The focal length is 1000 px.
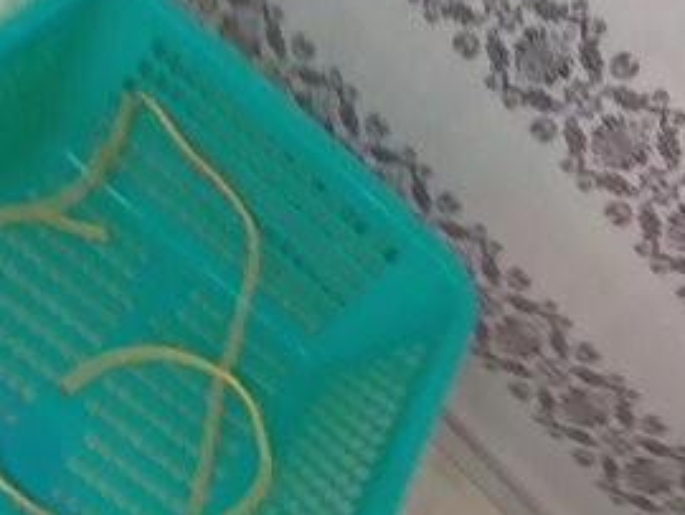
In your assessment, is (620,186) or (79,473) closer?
(79,473)

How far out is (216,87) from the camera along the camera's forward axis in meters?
0.50

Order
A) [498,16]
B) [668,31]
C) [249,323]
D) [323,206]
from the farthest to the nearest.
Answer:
[249,323], [323,206], [498,16], [668,31]

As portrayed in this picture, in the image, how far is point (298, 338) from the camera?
1.863ft

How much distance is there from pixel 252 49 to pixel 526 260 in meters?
0.20

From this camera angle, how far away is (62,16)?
18.17 inches

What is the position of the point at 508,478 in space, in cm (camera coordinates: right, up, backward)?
(10.7, -14.2, -63.6)

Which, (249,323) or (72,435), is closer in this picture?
(72,435)

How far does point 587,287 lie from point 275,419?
186 millimetres

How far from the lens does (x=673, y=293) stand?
0.53m

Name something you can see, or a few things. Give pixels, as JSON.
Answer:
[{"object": "yellow cable", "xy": [244, 313]}]

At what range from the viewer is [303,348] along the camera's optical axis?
0.57 meters

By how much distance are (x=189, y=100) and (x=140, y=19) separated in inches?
1.80

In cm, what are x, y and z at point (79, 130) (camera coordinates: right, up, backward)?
(-13.5, 6.5, -52.1)

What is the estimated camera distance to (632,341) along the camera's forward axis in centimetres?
55.4

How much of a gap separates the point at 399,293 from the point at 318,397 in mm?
72

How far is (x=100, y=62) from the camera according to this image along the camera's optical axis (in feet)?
1.64

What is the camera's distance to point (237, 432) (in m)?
0.52
